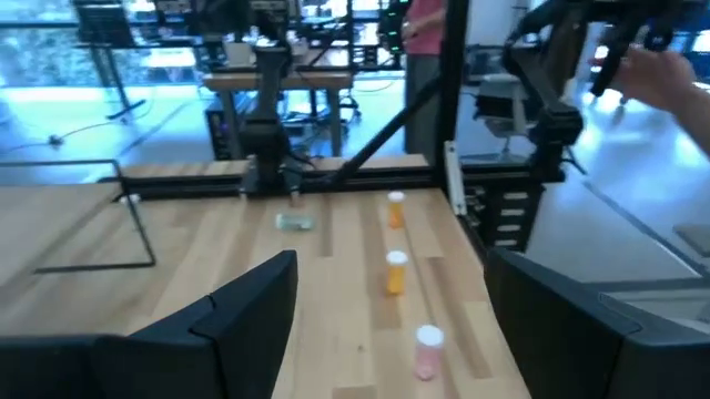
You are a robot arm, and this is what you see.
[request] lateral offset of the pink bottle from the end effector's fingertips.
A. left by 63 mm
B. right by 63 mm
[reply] B
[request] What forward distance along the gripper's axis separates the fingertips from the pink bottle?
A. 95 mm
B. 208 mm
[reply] B
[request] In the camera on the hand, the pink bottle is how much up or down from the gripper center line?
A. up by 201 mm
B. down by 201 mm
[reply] B
